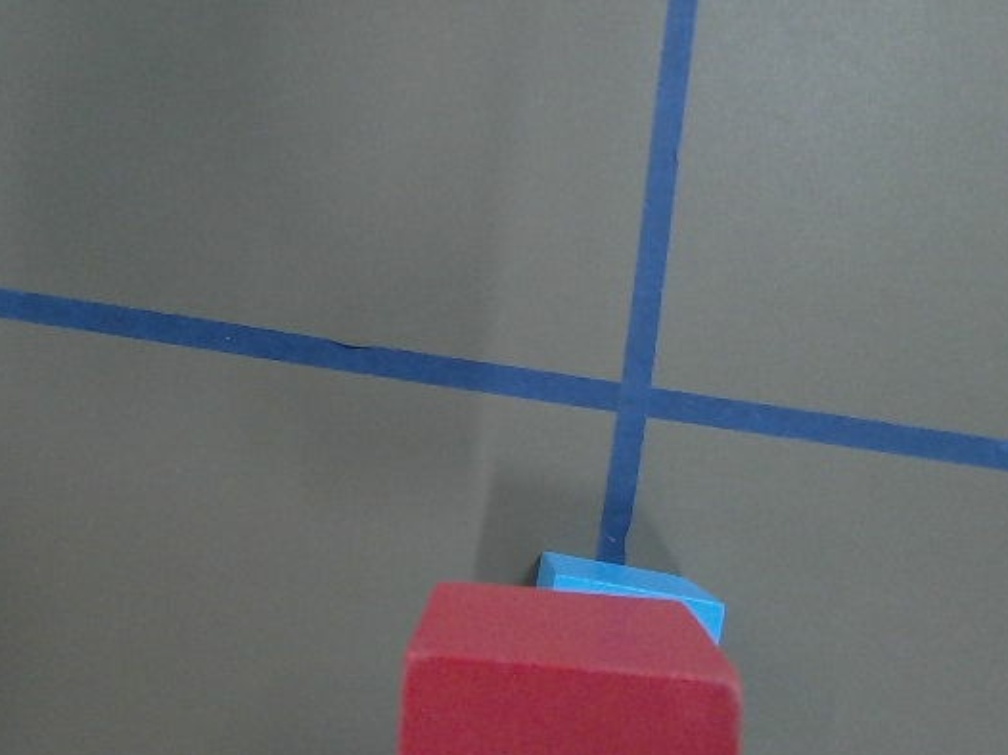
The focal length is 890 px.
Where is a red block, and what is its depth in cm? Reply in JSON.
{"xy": [570, 717], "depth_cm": 13.2}
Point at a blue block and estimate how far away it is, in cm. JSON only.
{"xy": [566, 573], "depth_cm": 26.0}
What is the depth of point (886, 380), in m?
0.29
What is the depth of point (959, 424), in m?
0.29
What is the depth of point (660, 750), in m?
0.13
